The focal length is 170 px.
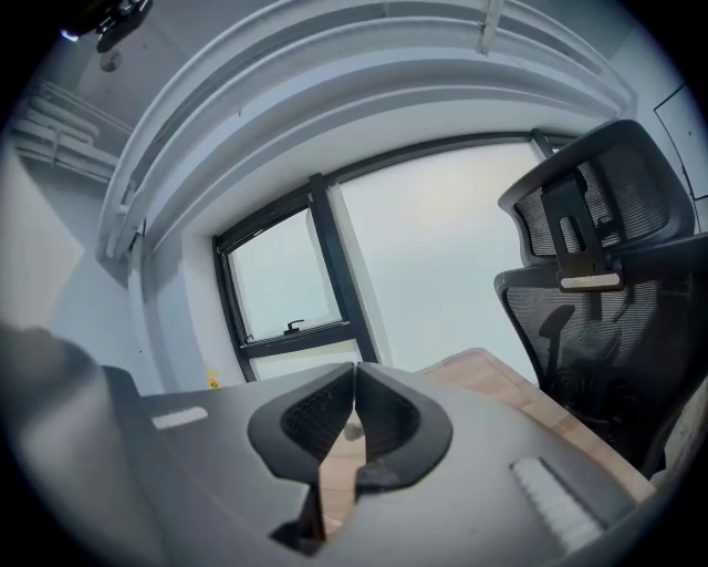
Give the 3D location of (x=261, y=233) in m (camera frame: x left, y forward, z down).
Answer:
(0.630, 0.996, -0.312)

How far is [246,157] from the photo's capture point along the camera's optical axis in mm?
693

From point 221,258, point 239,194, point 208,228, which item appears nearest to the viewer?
point 239,194

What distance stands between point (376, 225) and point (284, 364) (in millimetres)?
1044

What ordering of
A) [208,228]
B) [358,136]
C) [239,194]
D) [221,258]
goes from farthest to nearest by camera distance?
[221,258] > [208,228] > [239,194] > [358,136]

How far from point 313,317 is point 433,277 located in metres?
0.716

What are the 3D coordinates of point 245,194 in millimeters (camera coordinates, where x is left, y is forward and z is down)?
(644, 794, -495)

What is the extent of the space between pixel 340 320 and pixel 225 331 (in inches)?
32.79

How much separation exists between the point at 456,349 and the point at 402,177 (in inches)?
39.34

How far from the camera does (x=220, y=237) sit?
3.456ft

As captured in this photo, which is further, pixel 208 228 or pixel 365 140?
pixel 208 228

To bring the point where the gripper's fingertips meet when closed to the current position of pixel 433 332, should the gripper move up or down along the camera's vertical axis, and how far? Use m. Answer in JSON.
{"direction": "down", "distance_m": 0.227}

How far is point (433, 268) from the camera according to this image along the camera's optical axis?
81.7 centimetres

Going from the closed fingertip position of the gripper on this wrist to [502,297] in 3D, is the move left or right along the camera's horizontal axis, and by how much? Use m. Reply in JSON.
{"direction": "right", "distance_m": 0.369}

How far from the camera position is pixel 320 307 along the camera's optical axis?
96.7 centimetres

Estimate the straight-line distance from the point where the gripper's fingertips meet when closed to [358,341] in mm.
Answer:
749

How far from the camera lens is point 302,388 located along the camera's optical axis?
0.071 metres

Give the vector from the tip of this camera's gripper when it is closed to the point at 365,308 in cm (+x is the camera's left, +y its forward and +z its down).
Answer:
(-5.3, 74.1, 9.2)

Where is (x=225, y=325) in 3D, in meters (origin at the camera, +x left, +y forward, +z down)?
(0.919, 0.967, 0.313)

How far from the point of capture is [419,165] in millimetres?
814

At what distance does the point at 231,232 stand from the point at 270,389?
4.464 ft

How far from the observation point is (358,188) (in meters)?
0.889

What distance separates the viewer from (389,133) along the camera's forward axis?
0.671 m

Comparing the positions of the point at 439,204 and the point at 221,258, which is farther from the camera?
the point at 221,258

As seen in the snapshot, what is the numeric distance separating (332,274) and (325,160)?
24.20 inches

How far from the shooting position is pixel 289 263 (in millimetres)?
987

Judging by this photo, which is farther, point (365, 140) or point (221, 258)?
point (221, 258)
